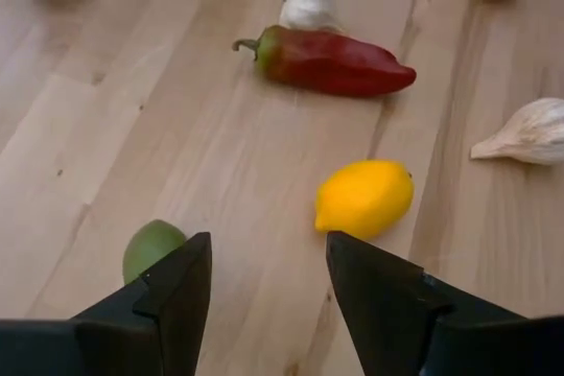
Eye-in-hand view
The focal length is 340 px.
**In the wrist camera image, does the green lime need to be moved right or left to be at the red pepper?**
Right

**Is the Euclidean distance from the gripper fingertips to the lemon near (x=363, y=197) at most 8 inches? Write 1 for yes and 0 for no.**
1

**Picture-wise, is the lemon up or down from the red pepper?**
Down

**For reaching the green lime, does the red pepper go up or down in the picture?**
Down

